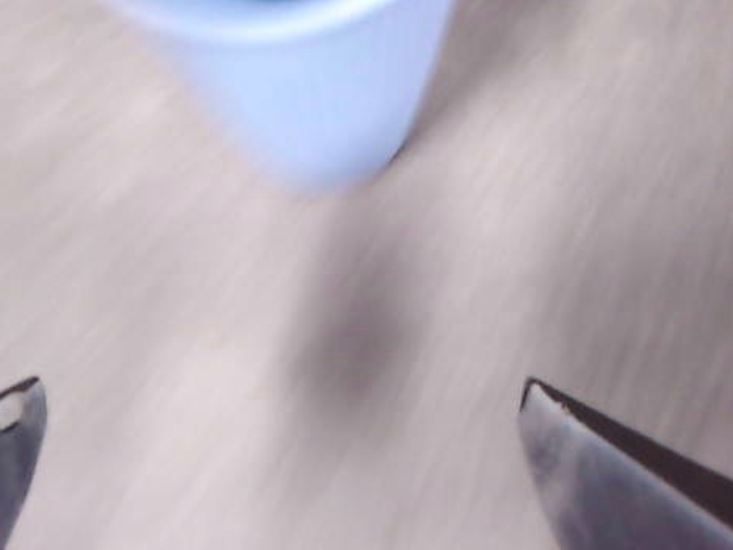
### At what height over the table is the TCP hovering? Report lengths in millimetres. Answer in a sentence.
I'd estimate 80 millimeters.

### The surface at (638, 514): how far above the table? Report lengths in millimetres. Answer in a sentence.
It's 123 millimeters up.

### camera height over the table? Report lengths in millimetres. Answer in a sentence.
The camera is at 214 millimeters.

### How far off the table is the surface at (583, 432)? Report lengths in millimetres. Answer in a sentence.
It's 112 millimeters up.

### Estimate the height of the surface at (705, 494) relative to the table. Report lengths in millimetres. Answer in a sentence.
It's 130 millimeters up.

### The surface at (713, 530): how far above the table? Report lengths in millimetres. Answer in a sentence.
Its height is 136 millimeters.

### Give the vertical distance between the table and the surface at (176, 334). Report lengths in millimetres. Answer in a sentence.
Its height is 0 millimeters.

